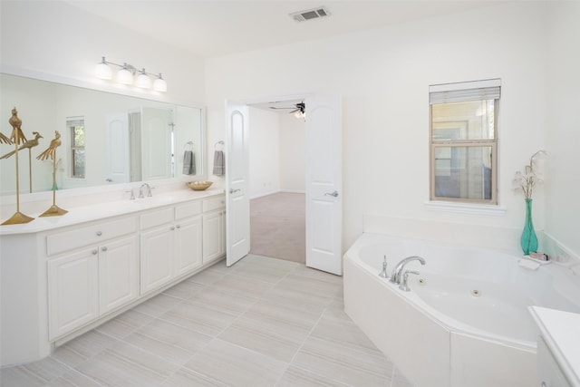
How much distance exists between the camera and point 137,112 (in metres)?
3.35

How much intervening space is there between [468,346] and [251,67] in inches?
146

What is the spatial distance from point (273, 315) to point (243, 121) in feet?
8.15

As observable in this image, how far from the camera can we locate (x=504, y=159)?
9.26 ft

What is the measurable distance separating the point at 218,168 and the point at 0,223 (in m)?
2.41

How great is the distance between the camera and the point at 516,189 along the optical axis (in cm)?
280

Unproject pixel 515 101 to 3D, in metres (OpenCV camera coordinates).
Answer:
(2.04, -0.83, 2.75)

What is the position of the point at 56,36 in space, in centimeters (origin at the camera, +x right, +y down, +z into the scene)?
(-199, -134, 260)

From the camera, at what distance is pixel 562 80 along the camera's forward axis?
2.36m

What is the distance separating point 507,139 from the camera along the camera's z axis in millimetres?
2795

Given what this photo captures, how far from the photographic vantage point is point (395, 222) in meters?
3.28

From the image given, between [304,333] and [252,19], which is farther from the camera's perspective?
[252,19]

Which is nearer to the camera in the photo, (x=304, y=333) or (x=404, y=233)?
(x=304, y=333)

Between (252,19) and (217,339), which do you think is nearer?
(217,339)

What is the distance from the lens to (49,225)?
82.9 inches

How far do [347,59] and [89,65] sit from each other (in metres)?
2.61

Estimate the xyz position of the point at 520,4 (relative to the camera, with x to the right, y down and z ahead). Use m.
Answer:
(2.03, -1.66, 2.67)

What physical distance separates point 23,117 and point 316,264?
3.10m

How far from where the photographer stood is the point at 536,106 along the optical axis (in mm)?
2688

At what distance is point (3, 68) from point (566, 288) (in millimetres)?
4352

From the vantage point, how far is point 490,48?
280 centimetres
